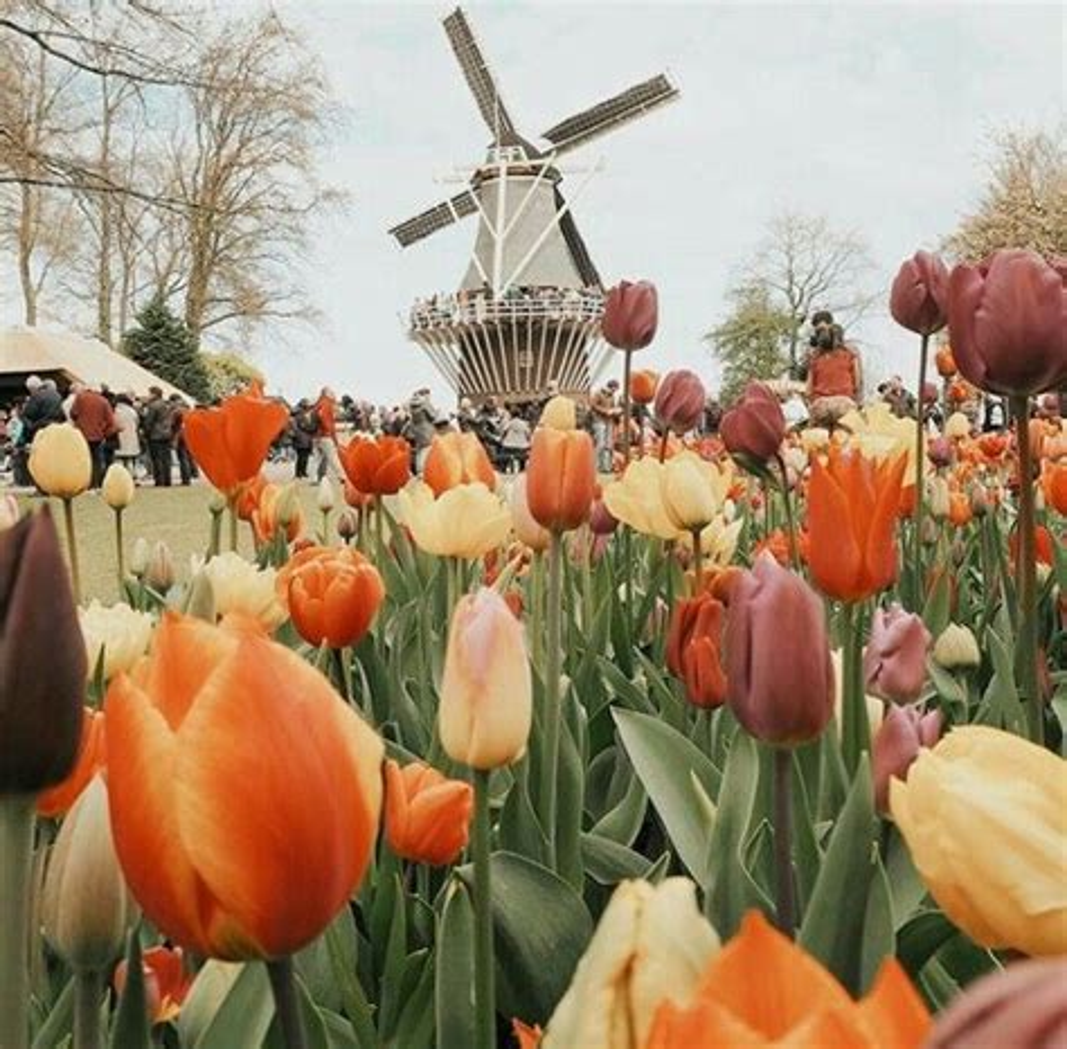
How much length does the dark maroon tulip at x=777, y=656 have? In centimetres, please.
5.7 cm.
Checking: how far is the dark maroon tulip at x=777, y=656 from my camera right now? In centimetres, please.
68.0 cm.
Planning a pinch grasp on the tulip at x=237, y=789: how wide is it? In centimetres, please.
6.3 cm.
depth check: the green stem at x=1025, y=568 vs the tulip bud at x=86, y=888, which is farther
The green stem.
